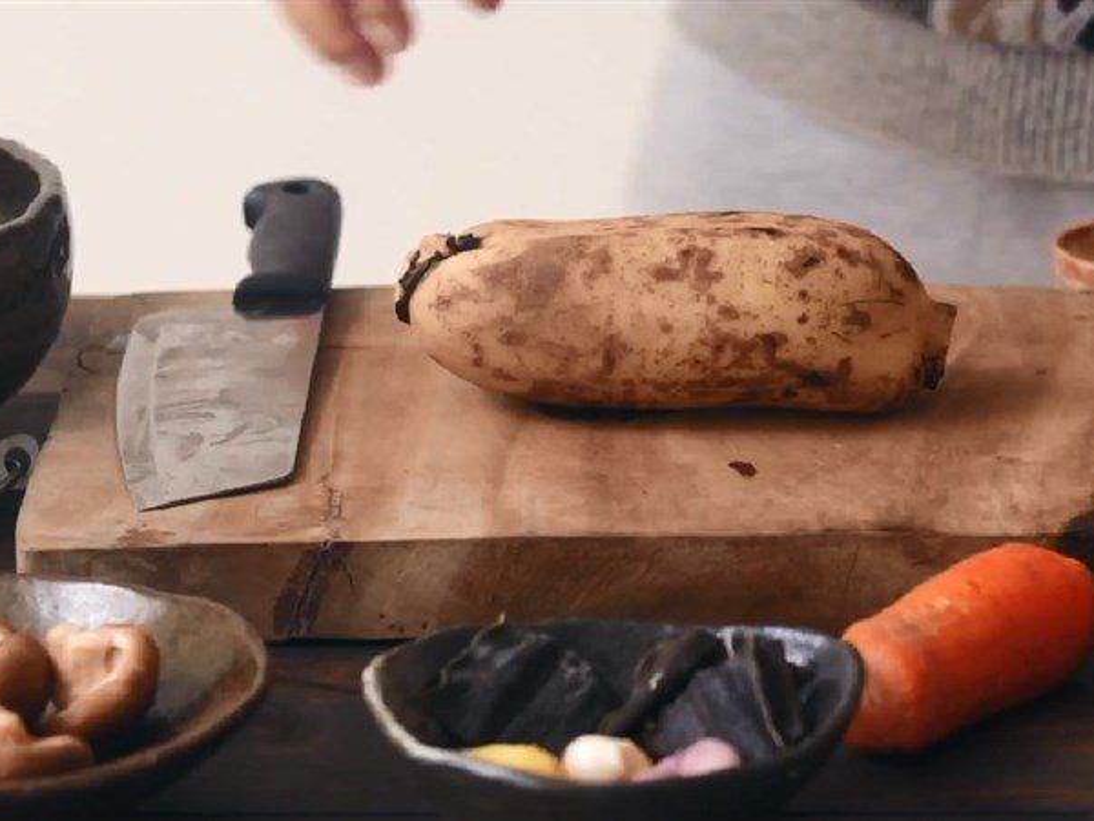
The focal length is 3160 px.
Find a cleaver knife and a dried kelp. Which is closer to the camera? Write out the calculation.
Cleaver knife: pixel (234, 362), depth: about 173.6 cm
Dried kelp: pixel (518, 692), depth: about 132.6 cm
Compare the depths: 132.6 < 173.6
Closer: dried kelp
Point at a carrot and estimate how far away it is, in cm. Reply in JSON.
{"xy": [972, 644], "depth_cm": 140.9}
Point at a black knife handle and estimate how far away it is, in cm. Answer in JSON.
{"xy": [290, 247], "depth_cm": 184.8}
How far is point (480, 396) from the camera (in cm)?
171.5
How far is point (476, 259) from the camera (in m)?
1.675
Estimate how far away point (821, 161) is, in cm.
220.1
